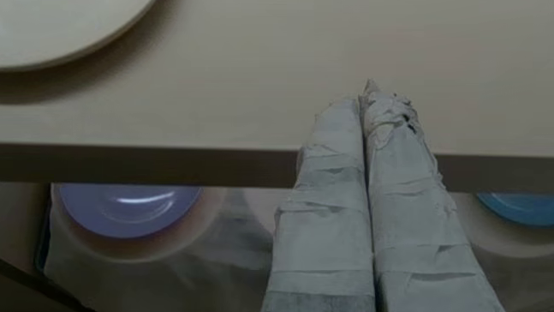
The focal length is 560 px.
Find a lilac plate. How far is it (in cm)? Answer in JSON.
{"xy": [126, 211], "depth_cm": 73.6}
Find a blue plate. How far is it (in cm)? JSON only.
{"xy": [540, 211], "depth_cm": 75.3}
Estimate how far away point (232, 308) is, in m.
0.796
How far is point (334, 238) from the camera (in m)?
0.094
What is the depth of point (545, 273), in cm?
76.4
